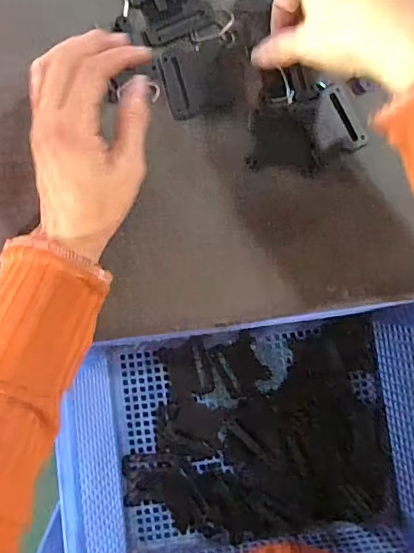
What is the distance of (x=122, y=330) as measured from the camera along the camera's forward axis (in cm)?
35.8

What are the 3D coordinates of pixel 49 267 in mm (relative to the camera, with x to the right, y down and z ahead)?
(-95, -8, 301)

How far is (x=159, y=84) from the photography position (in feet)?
1.147

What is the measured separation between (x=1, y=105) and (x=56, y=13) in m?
0.078

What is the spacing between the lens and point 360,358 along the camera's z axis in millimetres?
490

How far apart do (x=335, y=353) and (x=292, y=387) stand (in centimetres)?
5.2

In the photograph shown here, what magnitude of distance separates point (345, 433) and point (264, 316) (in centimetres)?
18.9

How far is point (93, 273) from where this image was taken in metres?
0.312

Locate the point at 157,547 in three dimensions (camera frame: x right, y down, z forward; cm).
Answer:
(-4.5, 23.7, 48.5)

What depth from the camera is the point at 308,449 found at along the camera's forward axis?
1.591ft

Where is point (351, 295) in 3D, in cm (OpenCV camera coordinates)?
(10.2, 0.9, 36.0)

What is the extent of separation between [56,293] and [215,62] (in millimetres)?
198

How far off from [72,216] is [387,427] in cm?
35.5

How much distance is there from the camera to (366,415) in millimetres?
489

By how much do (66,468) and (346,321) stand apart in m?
0.276

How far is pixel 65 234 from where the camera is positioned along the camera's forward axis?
0.989 feet

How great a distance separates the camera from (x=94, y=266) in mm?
312

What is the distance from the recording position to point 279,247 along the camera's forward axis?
36.1 cm
